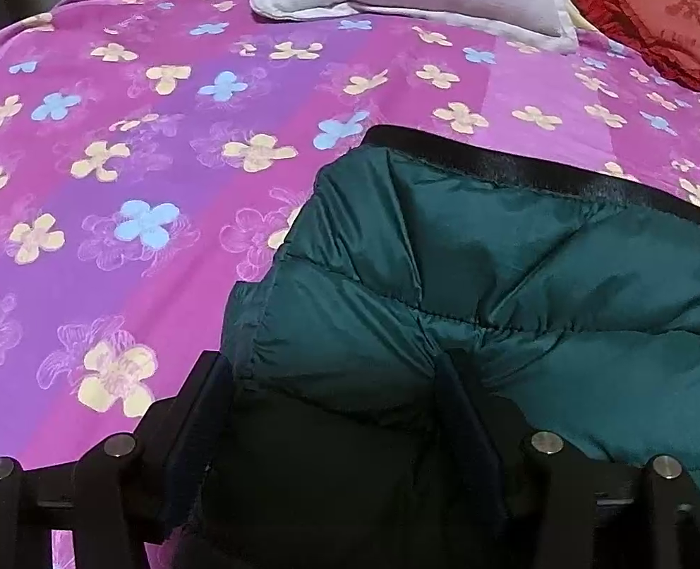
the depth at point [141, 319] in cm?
Estimated at 17.9 centimetres.

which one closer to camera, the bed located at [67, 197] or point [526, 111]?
The bed located at [67, 197], it seems.

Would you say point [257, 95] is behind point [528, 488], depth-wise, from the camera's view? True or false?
True.

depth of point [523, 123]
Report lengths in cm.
Approximately 30.0 centimetres.

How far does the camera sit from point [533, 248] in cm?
It's roughly 12.5 centimetres from the lens.

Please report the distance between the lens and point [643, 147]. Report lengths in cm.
Somewhere near 30.3 centimetres.

